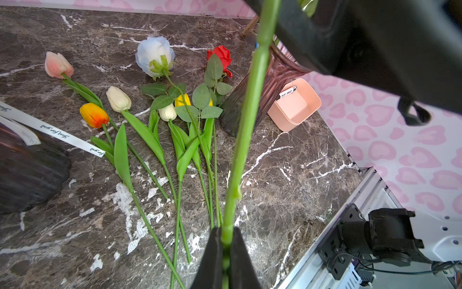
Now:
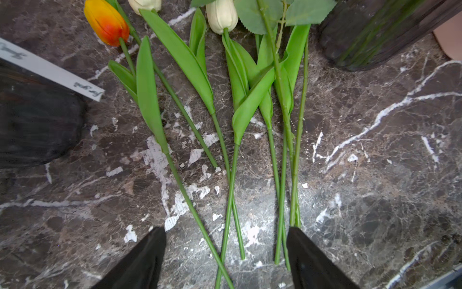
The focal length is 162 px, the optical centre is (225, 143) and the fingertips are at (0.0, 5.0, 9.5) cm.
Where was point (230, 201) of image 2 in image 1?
[178, 221]
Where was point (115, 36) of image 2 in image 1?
[100, 123]
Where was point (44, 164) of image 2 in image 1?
[19, 214]
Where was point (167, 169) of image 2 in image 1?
[131, 205]
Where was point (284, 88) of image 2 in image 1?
[205, 148]
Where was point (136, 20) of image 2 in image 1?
[112, 113]
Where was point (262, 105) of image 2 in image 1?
[194, 157]
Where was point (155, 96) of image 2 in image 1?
[126, 157]
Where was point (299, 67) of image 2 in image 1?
[211, 137]
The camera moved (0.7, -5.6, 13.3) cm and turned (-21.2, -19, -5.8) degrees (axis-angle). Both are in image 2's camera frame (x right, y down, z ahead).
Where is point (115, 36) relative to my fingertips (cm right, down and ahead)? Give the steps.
Same point in image 1: (100, 123)
Lens distortion: small
Corrected for the turn = (100, 123) rotated by (21.2, 19, 5.8) degrees = (166, 56)
Parallax in x = 166 - 115 = 51 px
Pixels from centre = 166 - 225 = -59 px
Depth = (focal length * move right - pixels from centre * move ahead) / parallax = (162 * 0.7 - (-59) * 13.3) / 51 = (113.4 - (-784.7)) / 51 = 898.1 / 51 = 17.6 cm
Right of the camera ≈ -12.0 cm
Down from the camera ≈ -10.9 cm
From the fingertips = (right, down, depth) - fingertips = (-12.0, -10.9, 17.6) - (0.0, 5.0, 9.5) = (-12.0, -15.9, 8.1) cm
Would the fingertips close on that exact spot? no
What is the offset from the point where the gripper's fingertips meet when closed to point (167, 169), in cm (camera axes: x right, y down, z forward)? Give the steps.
Same point in image 1: (131, 205)
Lens distortion: small, but non-square pixels can throw off triangulation
Estimated depth ≈ 19.1 cm
Right of the camera ≈ -6.9 cm
Down from the camera ≈ 2.9 cm
From the fingertips = (right, down, depth) - fingertips = (-6.9, 2.9, 19.1) - (0.0, 5.0, 9.5) = (-6.9, -2.1, 9.6) cm
Would the fingertips close on that exact spot? no
